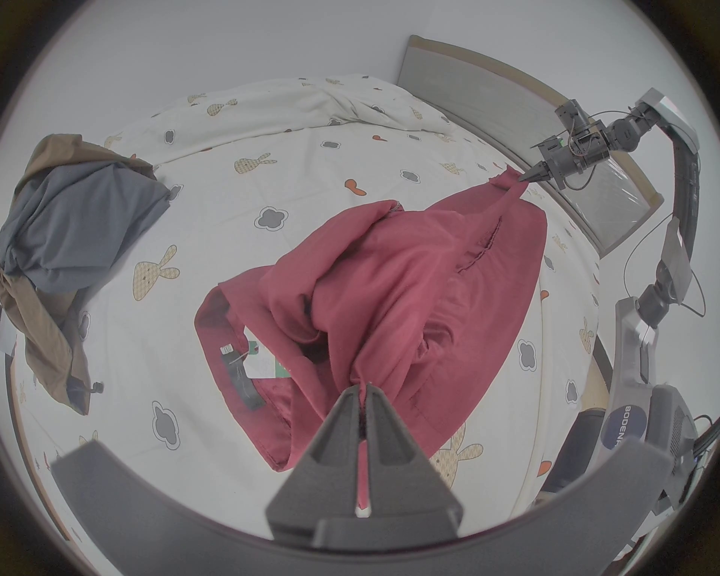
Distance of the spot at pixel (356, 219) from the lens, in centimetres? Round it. 14 centimetres.
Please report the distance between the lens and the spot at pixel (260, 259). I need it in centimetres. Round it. 21 centimetres.
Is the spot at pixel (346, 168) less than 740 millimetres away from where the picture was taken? Yes.
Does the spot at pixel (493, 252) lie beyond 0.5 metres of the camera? No.
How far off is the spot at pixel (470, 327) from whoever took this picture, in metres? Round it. 0.20 metres.
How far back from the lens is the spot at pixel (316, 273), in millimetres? 115 millimetres.
